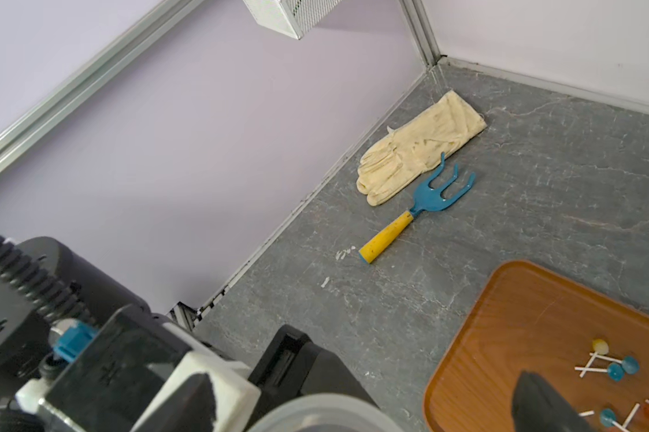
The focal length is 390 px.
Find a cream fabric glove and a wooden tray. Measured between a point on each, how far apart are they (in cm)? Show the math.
Cream fabric glove: at (405, 152), depth ≈ 70.9 cm
Wooden tray: at (537, 321), depth ≈ 45.4 cm
Offset in the image plane ≈ 23.4 cm
Depth offset = 70.9 - 45.4 = 25.5 cm
Distance = sqrt(offset in the image plane^2 + depth offset^2) = sqrt(23.4^2 + 25.5^2) = 34.6 cm
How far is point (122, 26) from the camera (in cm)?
54.9
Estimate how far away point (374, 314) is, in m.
0.558
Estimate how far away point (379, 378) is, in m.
0.501
